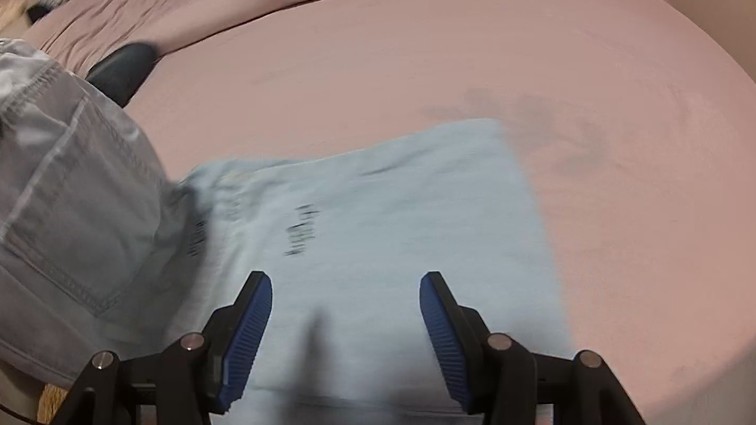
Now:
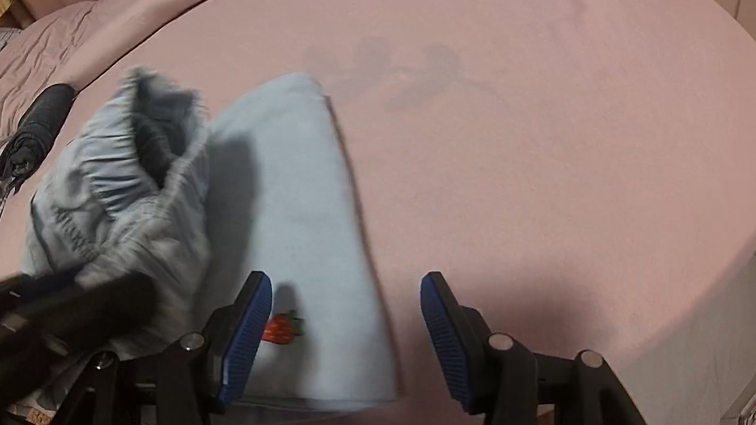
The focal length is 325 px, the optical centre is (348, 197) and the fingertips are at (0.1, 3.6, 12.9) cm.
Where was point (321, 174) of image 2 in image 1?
[514, 219]
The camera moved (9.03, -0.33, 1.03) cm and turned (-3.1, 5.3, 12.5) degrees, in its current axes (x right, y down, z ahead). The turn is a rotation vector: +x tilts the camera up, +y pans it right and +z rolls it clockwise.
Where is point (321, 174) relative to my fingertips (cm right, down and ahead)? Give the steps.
In image 1: (514, 219)
Lens distortion: too large to triangulate
Depth by eye ≈ 16.1 cm
Right of the camera = (x - centre x) · depth / focal length = (321 - 348) · 16.1 / 325 = -1.3 cm
Down from the camera = (y - centre y) · depth / focal length = (174 - 197) · 16.1 / 325 = -1.1 cm
From the fingertips = (right, down, depth) - fingertips = (-1.3, -1.1, 16.1) - (0.1, 3.6, 12.9) = (-1.4, -4.7, 3.2) cm
If I closed now, would that point be between the fingertips? no
